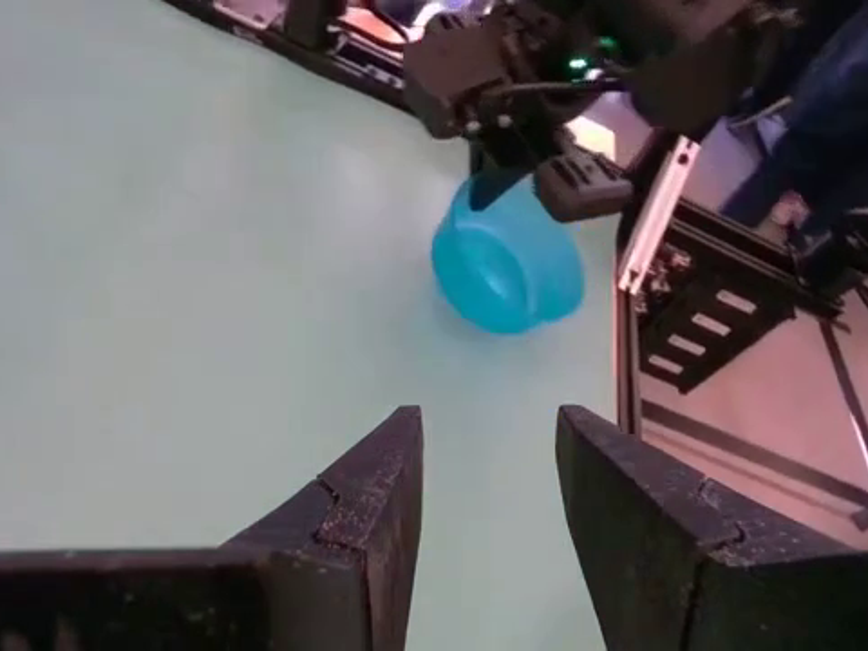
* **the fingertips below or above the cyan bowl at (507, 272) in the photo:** below
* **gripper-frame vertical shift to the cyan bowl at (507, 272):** down by 2.1 in
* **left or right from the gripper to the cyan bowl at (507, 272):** right
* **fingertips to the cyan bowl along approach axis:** 13.3 in
